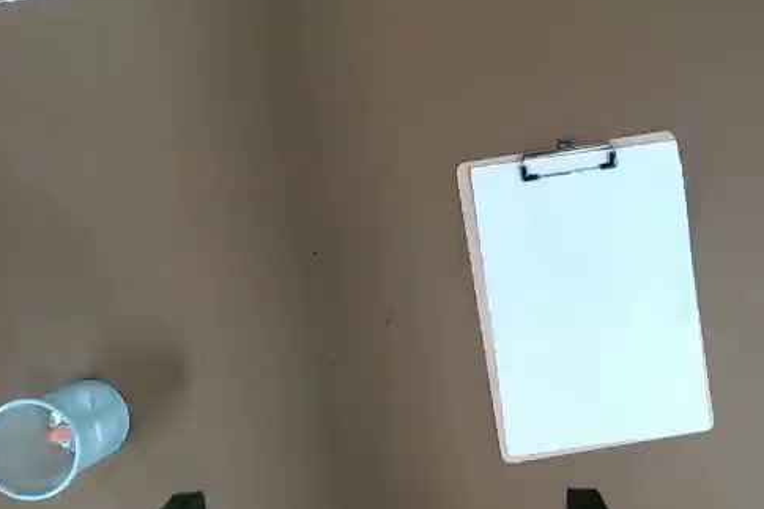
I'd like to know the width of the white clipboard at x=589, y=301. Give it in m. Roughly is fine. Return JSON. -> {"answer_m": 0.23}
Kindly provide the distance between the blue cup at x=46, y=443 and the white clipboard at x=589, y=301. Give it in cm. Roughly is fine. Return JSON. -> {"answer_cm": 55}
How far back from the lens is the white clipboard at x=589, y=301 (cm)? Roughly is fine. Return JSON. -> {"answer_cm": 62}
